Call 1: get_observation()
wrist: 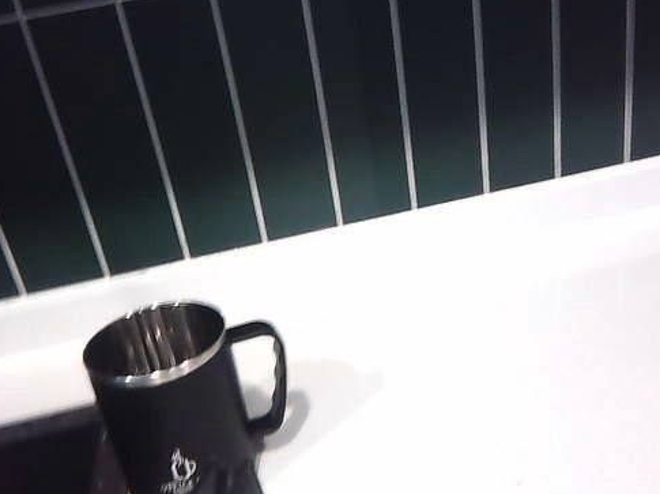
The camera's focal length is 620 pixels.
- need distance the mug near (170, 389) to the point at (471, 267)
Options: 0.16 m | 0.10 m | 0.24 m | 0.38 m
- 0.38 m
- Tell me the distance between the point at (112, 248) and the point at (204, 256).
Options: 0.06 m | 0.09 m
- 0.09 m
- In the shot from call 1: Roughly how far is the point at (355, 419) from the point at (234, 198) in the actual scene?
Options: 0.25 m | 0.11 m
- 0.25 m
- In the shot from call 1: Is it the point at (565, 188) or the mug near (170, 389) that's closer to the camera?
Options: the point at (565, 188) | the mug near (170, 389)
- the mug near (170, 389)
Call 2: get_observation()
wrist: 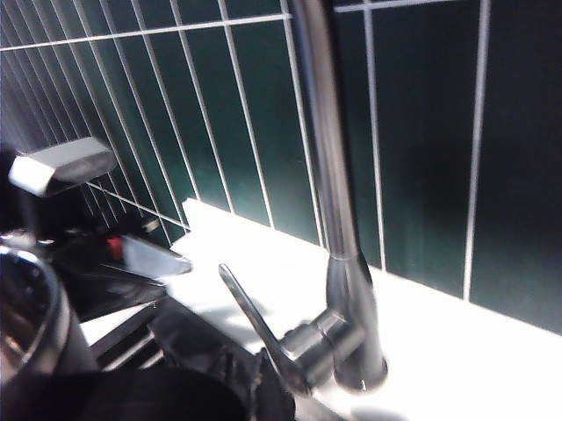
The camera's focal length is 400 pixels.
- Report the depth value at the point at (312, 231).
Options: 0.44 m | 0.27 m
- 0.44 m
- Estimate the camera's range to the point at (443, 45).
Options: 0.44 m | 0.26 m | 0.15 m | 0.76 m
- 0.26 m
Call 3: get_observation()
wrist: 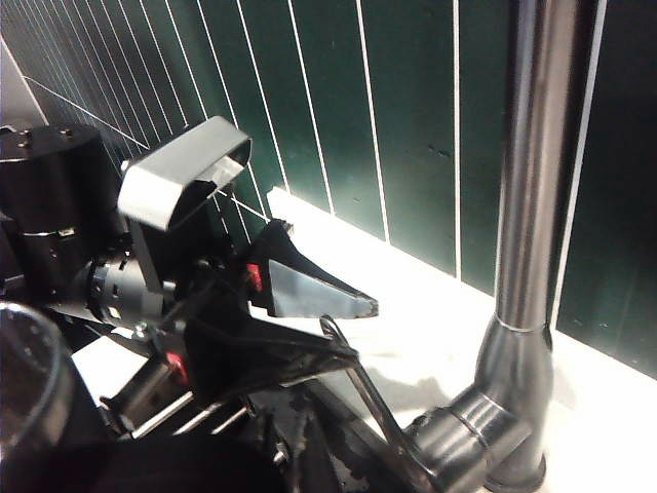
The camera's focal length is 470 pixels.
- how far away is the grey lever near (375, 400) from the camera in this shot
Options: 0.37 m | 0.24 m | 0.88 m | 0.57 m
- 0.24 m
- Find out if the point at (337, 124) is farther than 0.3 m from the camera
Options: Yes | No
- Yes
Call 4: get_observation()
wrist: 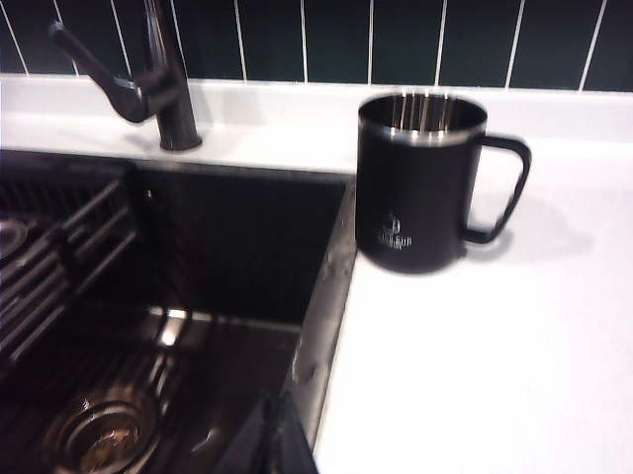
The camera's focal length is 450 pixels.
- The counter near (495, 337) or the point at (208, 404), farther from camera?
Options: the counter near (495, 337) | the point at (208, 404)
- the point at (208, 404)
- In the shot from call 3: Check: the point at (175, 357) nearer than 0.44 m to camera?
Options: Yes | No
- Yes
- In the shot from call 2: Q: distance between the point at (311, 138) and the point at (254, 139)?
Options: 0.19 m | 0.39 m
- 0.19 m
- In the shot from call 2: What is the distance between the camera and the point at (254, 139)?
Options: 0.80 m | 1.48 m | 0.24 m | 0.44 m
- 0.44 m
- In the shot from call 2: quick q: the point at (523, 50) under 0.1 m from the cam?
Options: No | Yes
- No
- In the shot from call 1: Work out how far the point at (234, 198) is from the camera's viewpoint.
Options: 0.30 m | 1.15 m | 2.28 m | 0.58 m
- 0.58 m
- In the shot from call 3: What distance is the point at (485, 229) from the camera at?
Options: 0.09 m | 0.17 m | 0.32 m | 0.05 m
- 0.32 m
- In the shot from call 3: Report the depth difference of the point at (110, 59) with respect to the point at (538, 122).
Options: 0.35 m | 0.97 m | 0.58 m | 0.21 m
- 0.58 m
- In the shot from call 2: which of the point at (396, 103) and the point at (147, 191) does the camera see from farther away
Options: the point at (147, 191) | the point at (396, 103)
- the point at (147, 191)
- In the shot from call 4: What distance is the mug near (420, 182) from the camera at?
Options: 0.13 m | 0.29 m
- 0.29 m
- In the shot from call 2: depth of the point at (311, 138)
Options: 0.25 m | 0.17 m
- 0.25 m
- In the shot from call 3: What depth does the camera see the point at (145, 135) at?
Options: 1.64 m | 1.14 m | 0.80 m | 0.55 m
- 0.80 m
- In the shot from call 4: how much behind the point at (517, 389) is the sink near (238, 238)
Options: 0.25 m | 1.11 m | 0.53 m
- 0.25 m
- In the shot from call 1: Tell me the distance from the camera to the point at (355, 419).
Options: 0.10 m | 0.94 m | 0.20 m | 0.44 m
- 0.44 m
